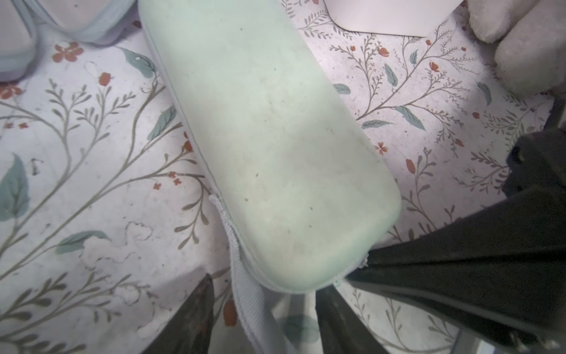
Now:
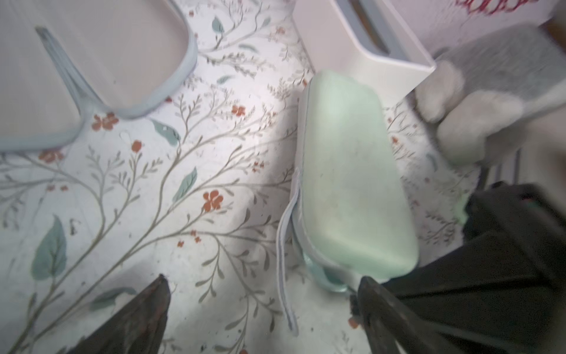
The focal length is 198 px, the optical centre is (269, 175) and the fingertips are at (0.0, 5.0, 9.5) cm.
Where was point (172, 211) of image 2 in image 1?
[147, 151]
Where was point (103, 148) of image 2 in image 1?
[67, 81]
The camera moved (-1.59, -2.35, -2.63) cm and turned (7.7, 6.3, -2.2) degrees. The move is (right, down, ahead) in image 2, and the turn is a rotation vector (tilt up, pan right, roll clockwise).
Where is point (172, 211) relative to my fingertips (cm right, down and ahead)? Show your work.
Match in image 1: (147, 151)
Lens distortion: small
Without the rotation = (147, 151) rotated by (-7.7, -6.3, 2.2) degrees = (117, 172)
Parallax in x = 117 − 172 = -55 px
Pixels from centre = 117 − 269 = -152 px
Depth = (focal length × move right − pixels from centre × move ahead) ÷ parallax = (198 × (-1.59) − (-152) × (-2.63)) ÷ (-55) = (-314.82 − 399.76) ÷ (-55) = -714.58 ÷ (-55) = 13.0 cm
Right of the camera ≈ -6.3 cm
Down from the camera ≈ 2.2 cm
Offset = (right, down, depth) − fingertips = (-6.3, 2.2, 13.0) − (0.0, 5.0, 9.5) = (-6.3, -2.8, 3.5) cm
Between the fingers? no
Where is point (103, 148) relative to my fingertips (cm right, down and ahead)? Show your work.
Match in image 1: (67, 81)
Lens distortion: small
Without the rotation = (67, 81) rotated by (-7.7, -6.3, 2.2) degrees = (35, 94)
Parallax in x = 35 − 103 = -68 px
Pixels from centre = 35 − 269 = -234 px
Depth = (focal length × move right − pixels from centre × move ahead) ÷ parallax = (198 × (-1.59) − (-234) × (-2.63)) ÷ (-68) = (-314.82 − 615.42) ÷ (-68) = -930.24 ÷ (-68) = 13.7 cm
Right of the camera ≈ -11.4 cm
Down from the camera ≈ -1.7 cm
Offset = (right, down, depth) − fingertips = (-11.4, -1.7, 13.7) − (0.0, 5.0, 9.5) = (-11.4, -6.7, 4.2) cm
Between the fingers? no
